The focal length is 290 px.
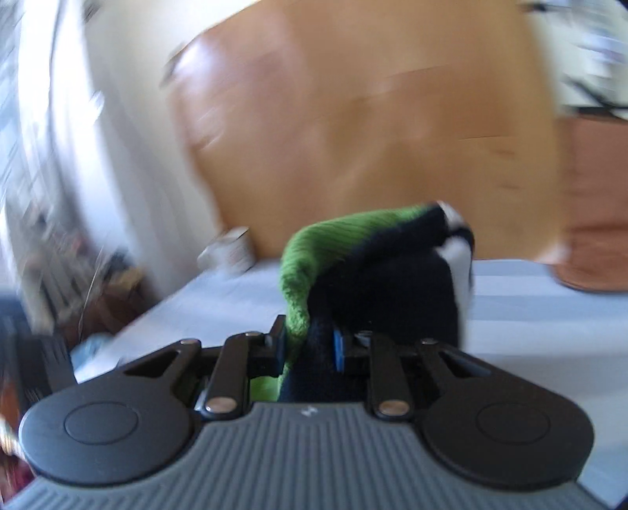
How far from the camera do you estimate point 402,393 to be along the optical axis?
6.0 cm

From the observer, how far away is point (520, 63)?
0.269 m

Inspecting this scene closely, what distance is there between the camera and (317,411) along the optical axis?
0.179 feet

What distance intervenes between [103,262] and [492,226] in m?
0.951

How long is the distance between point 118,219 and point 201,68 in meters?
0.454

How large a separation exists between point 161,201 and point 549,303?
89.5 cm

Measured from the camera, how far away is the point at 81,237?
2.543ft

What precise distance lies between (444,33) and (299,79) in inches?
10.24

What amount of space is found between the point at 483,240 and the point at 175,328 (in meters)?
0.575

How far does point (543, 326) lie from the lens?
26.3 centimetres

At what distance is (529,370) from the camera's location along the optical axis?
8.72 inches

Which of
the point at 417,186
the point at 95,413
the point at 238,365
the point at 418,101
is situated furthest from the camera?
the point at 417,186

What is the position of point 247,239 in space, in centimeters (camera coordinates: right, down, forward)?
(-13.5, -3.0, 65.5)

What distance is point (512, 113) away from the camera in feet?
1.030

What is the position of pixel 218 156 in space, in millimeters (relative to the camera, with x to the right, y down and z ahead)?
(-194, -210, 595)

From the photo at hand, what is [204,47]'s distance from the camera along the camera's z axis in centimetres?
49.2

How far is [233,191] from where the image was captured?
0.622 m

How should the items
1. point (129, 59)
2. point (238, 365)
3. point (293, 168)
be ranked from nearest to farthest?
point (238, 365), point (293, 168), point (129, 59)

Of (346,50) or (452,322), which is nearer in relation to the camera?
(452,322)

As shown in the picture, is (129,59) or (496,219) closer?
(496,219)

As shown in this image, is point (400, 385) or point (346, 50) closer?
point (400, 385)

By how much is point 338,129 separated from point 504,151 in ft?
0.907

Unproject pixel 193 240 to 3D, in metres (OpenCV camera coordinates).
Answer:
(-0.321, -0.033, 0.781)
